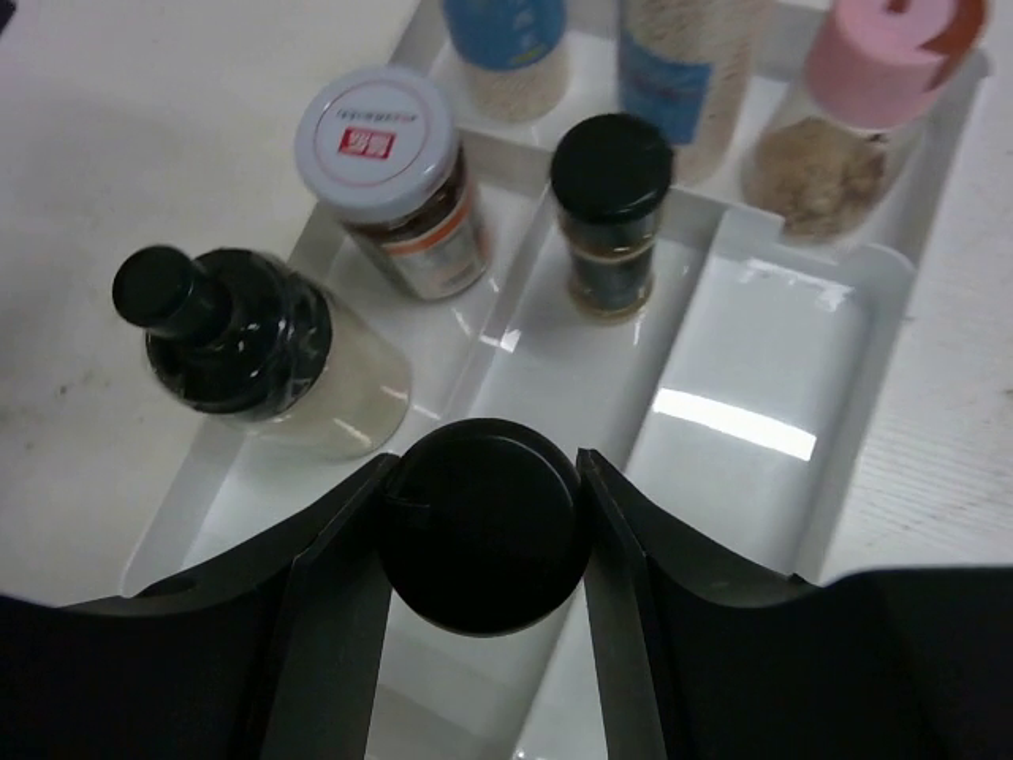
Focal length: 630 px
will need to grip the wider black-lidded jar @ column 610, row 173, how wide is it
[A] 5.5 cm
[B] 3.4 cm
B
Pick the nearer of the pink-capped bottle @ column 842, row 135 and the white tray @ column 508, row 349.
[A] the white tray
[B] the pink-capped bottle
B
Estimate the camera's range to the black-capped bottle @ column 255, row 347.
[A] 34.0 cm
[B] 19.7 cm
B
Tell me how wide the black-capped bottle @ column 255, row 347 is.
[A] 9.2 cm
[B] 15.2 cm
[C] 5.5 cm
C
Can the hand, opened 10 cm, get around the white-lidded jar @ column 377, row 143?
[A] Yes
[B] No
A
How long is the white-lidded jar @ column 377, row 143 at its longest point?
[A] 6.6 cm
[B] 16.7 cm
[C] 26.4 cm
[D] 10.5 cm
D
